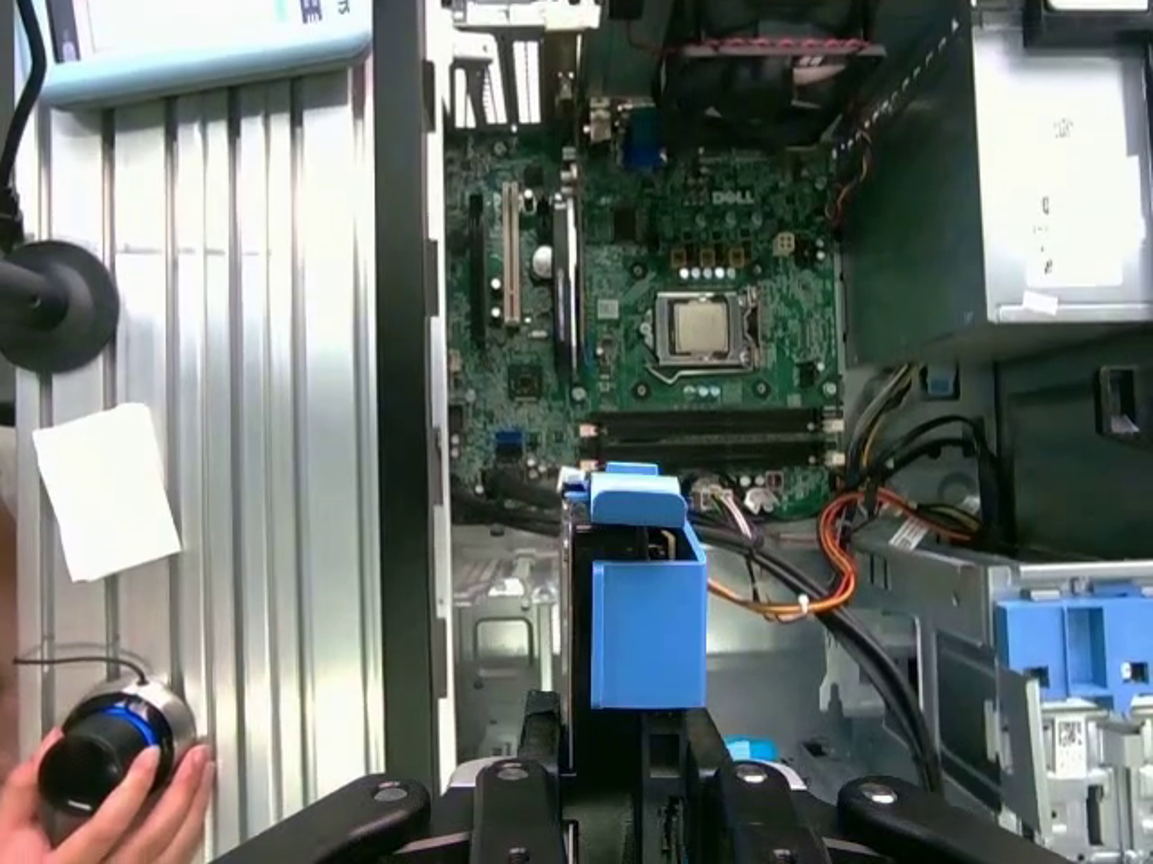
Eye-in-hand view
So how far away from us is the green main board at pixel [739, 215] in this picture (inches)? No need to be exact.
18

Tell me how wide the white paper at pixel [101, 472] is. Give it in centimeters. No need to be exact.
7

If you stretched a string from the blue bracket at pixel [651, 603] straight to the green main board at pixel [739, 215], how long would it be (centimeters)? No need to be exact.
38

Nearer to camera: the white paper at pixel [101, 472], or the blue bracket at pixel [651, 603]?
blue bracket

